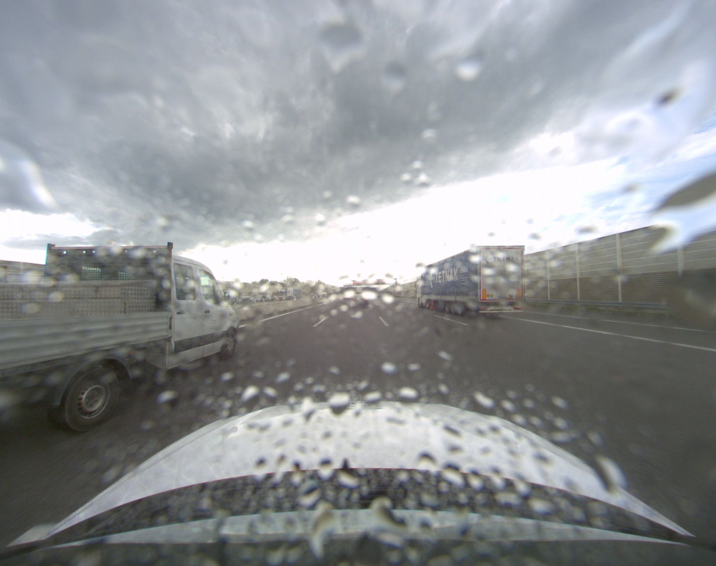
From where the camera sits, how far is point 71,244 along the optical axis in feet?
10.7

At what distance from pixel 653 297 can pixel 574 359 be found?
19396 mm

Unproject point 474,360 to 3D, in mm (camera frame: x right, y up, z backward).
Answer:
(2551, -1673, -6368)

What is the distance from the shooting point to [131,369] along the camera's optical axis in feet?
12.9

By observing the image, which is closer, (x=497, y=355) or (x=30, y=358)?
(x=30, y=358)

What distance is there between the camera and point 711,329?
11223 millimetres

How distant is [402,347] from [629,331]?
8.92 metres

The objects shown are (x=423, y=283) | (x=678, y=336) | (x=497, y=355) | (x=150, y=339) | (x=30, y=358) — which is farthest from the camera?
(x=423, y=283)

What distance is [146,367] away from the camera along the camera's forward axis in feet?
14.0

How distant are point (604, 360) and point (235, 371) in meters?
7.89

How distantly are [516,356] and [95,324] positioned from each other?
7.66 metres

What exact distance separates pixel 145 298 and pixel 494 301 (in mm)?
13191

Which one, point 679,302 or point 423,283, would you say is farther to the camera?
point 423,283

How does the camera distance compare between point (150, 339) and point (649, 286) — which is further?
point (649, 286)

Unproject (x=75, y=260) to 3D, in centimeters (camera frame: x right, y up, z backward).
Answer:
(-316, 25, -323)

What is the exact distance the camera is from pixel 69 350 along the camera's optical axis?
121 inches

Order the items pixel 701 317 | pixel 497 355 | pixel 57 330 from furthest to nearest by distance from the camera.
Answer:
1. pixel 701 317
2. pixel 497 355
3. pixel 57 330

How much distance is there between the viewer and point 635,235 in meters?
20.6

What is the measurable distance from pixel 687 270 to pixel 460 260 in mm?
12717

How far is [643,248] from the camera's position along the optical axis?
20.1 metres

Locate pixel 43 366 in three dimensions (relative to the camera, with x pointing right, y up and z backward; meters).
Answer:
(-3.10, -0.81, -2.82)

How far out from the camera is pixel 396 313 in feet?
71.9

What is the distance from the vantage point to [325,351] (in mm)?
7735
